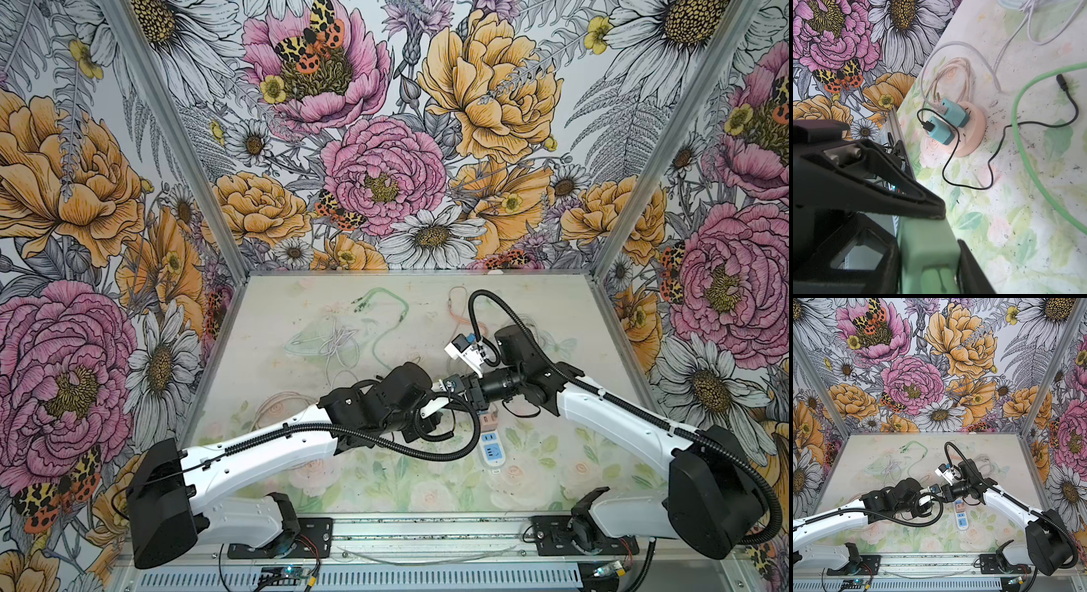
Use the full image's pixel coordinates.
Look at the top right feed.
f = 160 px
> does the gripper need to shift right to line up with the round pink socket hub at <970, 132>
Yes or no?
Yes.
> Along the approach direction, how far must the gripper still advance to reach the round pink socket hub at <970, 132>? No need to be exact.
~213 mm.
